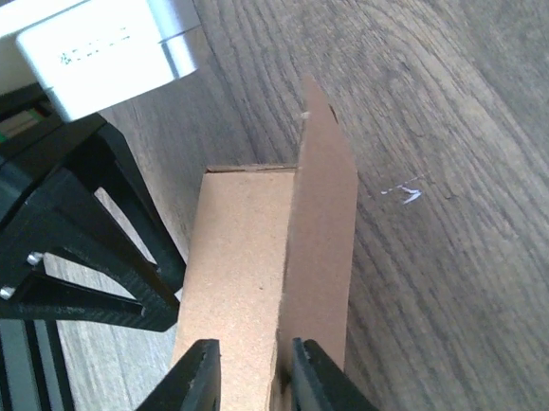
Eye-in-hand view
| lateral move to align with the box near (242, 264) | Left 0.5 centimetres |
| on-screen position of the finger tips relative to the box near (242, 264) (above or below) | Below |
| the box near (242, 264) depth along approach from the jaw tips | 5.7 centimetres |
